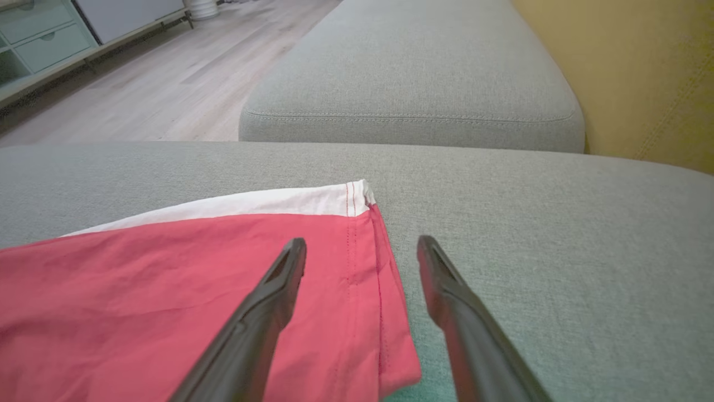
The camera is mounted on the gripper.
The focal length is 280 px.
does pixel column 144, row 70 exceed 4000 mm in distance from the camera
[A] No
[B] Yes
[A]
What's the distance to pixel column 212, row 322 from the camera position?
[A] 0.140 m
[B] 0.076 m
[A]
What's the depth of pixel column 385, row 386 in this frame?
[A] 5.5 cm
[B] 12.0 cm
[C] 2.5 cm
[B]
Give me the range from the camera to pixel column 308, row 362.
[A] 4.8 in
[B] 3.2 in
[A]
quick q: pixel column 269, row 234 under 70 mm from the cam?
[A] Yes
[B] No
[B]
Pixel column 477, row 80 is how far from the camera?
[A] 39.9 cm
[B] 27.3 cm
[A]
